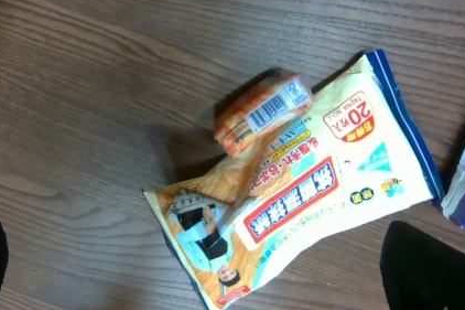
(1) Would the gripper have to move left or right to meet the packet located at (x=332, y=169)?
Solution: Right
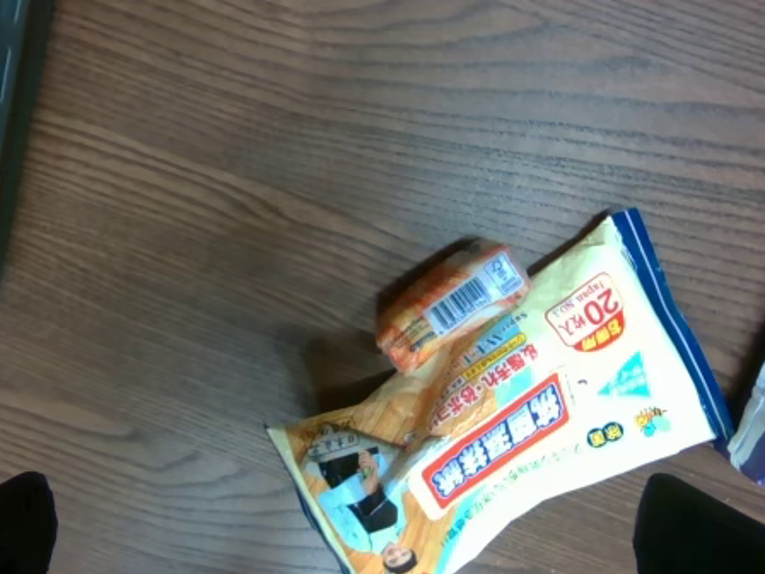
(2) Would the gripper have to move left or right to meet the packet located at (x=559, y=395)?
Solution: Right
